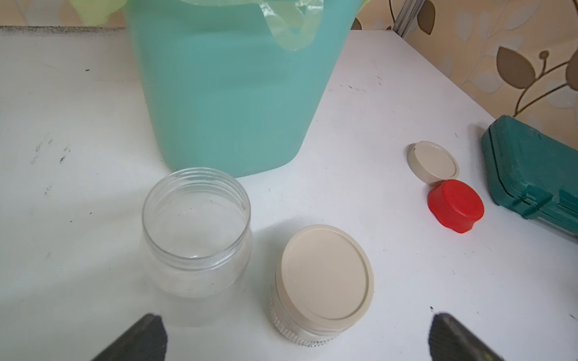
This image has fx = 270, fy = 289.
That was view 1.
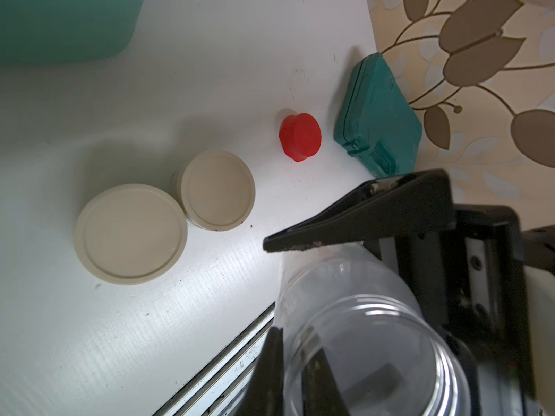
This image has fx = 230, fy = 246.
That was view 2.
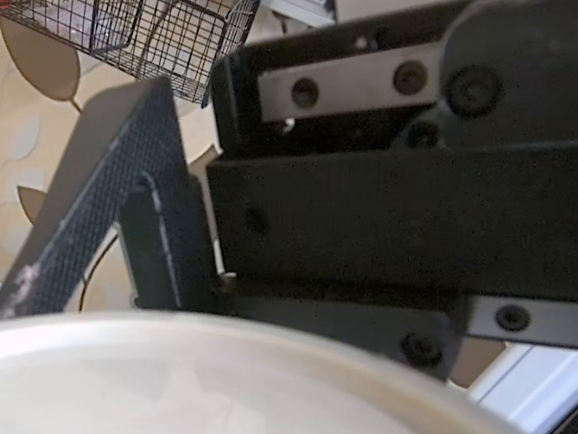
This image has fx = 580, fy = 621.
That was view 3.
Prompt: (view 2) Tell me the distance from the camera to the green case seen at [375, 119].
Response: 438 mm

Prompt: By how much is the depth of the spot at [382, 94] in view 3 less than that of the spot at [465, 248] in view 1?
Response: 227 mm

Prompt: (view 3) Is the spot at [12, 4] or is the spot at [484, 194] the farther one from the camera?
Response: The spot at [12, 4]

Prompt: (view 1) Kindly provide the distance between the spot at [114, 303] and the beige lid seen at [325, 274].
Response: 181 mm

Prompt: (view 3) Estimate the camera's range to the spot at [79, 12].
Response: 570 mm

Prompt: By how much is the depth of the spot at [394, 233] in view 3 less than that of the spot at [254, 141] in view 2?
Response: 216 mm

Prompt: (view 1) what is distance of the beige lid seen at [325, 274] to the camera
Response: 218 mm

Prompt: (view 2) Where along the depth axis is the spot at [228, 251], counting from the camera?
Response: 325 mm

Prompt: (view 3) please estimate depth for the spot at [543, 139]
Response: 117 mm

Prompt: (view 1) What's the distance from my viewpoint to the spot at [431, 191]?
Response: 400 mm

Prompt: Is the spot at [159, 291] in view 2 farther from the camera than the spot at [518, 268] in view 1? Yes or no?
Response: No

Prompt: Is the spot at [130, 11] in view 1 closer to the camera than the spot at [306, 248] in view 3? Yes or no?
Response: No

